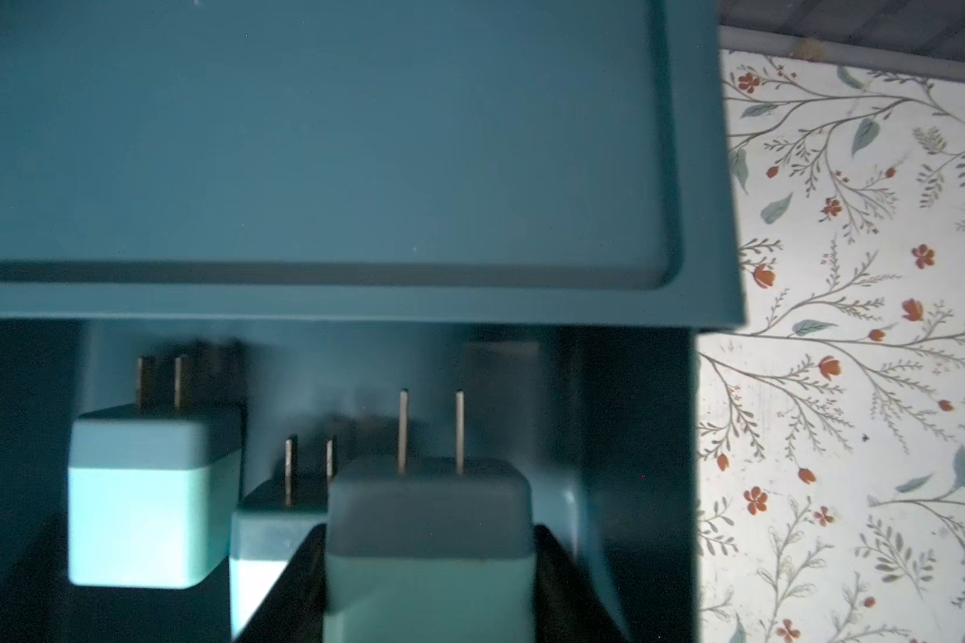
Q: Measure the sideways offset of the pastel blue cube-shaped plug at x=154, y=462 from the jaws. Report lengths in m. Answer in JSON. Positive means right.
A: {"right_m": -0.08}
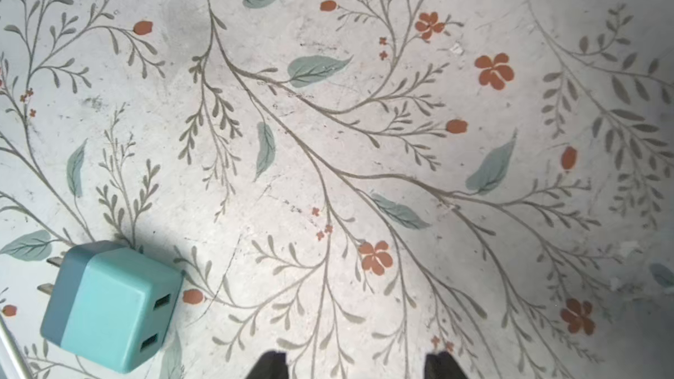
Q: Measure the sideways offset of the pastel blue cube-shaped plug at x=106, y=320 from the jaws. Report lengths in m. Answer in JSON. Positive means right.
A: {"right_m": -0.11}
